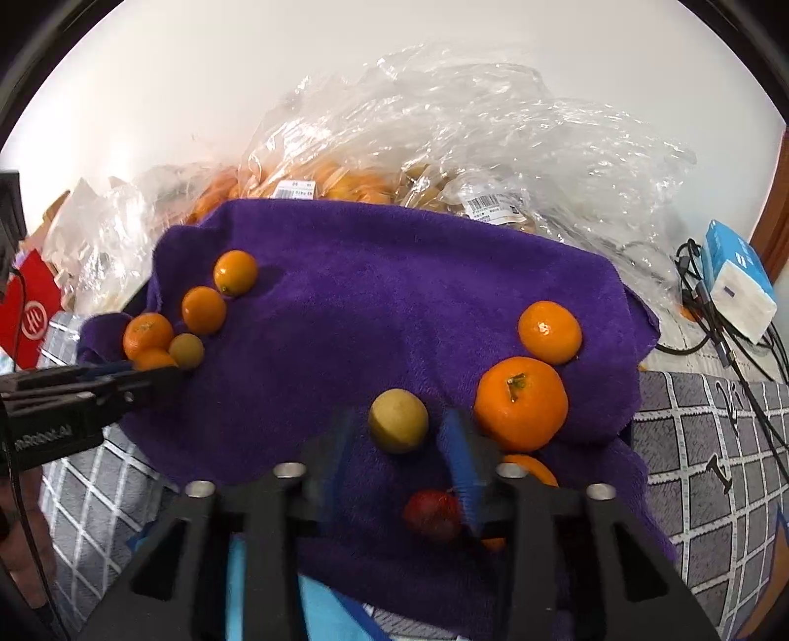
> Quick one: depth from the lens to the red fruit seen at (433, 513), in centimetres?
The red fruit seen at (433, 513) is at a depth of 10 centimetres.
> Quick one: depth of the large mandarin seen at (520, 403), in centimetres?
The large mandarin seen at (520, 403) is at a depth of 11 centimetres.
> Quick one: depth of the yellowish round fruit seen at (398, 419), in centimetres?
The yellowish round fruit seen at (398, 419) is at a depth of 12 centimetres.
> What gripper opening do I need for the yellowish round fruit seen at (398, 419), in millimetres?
The yellowish round fruit seen at (398, 419) measures 25 millimetres across.
